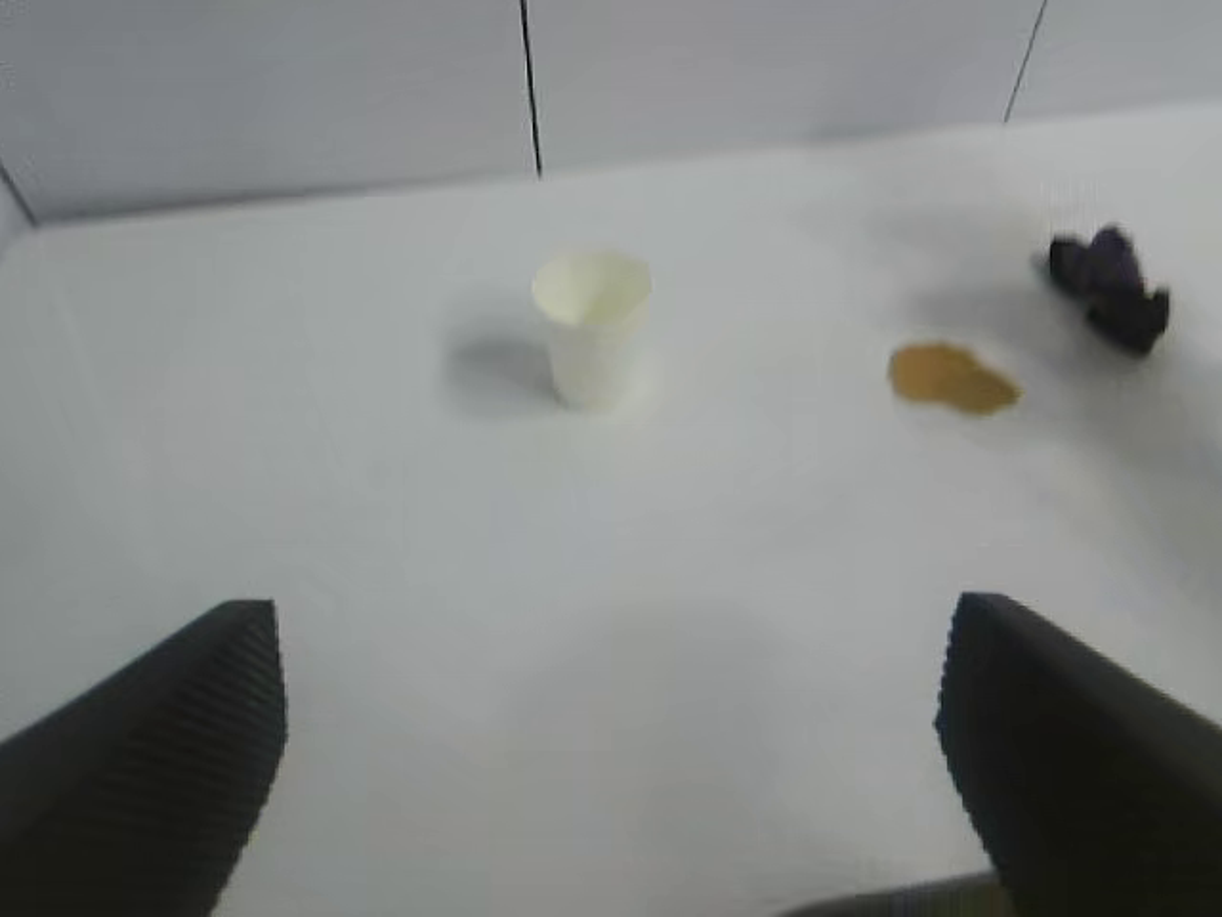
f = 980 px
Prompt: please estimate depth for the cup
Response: 59.2 cm

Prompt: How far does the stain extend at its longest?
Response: 8.0 cm

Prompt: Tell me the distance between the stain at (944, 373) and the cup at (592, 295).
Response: 22.7 cm

